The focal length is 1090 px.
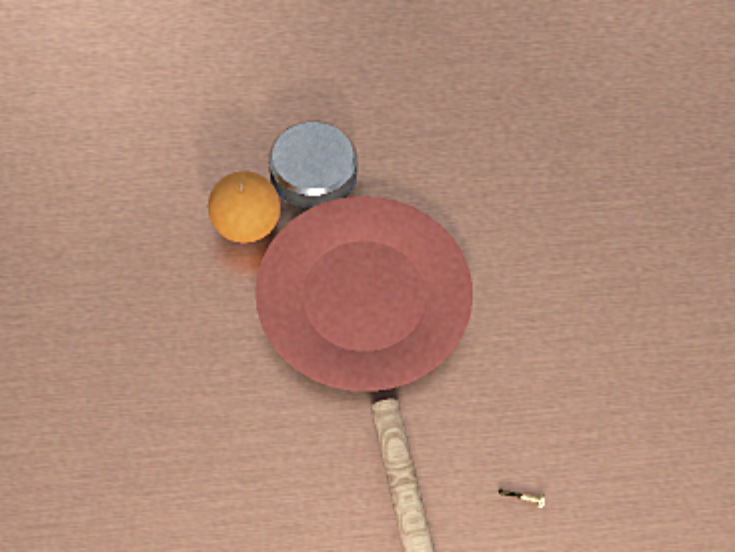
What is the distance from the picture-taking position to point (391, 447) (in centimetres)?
92.1

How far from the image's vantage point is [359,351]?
0.98 metres

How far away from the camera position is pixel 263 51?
1.14m

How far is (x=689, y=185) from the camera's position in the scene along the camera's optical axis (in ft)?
3.52

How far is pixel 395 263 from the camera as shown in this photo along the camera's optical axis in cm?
102.4

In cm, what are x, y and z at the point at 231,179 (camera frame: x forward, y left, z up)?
(99.8, 12.5, 8.9)

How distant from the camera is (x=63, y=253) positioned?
1027mm

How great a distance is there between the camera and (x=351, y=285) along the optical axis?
101.2 cm

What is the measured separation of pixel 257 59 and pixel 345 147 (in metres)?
0.17

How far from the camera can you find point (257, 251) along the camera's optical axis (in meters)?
1.03

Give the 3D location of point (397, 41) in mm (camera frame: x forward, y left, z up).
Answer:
(1149, -32, 250)

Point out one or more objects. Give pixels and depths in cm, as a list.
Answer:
- plate [363,293]: 100.9 cm
- can [313,165]: 103.5 cm

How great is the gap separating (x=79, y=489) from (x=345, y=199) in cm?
35.4
